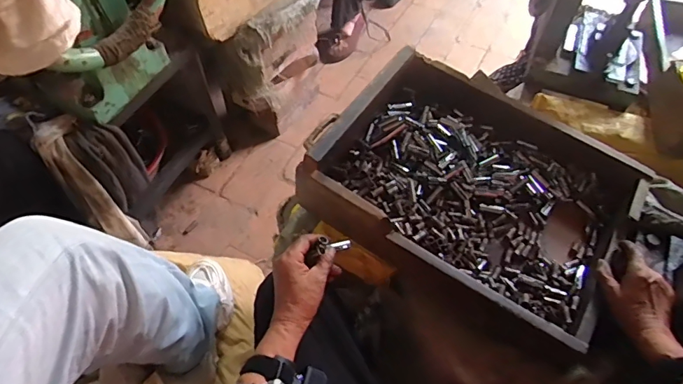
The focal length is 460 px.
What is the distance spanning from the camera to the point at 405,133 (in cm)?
76.2

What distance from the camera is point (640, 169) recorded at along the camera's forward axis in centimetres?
72.1

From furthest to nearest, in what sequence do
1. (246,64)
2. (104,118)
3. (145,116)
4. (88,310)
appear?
(145,116)
(246,64)
(104,118)
(88,310)

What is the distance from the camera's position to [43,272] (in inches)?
15.49

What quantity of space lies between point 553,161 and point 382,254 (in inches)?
13.50

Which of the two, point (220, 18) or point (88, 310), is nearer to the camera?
point (88, 310)

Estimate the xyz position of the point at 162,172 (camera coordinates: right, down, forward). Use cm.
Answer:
(-47.1, -5.1, 119.7)

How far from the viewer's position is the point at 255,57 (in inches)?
42.72

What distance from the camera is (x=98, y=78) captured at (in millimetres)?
808

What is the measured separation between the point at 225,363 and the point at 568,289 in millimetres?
574

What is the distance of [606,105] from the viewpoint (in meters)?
0.92

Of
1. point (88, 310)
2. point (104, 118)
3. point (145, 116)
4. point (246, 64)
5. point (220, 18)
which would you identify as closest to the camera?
point (88, 310)

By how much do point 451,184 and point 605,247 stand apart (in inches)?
9.90

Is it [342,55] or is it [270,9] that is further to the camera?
[342,55]

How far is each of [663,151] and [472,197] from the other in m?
0.43

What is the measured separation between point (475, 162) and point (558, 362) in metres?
0.31

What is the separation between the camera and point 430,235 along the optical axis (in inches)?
26.58

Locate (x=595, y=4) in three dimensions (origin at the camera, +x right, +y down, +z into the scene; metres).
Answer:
(0.611, -0.449, 1.094)

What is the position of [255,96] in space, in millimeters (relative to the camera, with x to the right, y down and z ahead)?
(-226, -250, 1194)

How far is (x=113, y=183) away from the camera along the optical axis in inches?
36.10

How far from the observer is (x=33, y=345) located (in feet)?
1.19

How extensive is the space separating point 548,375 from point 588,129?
20.60 inches

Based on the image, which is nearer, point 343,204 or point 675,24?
point 343,204
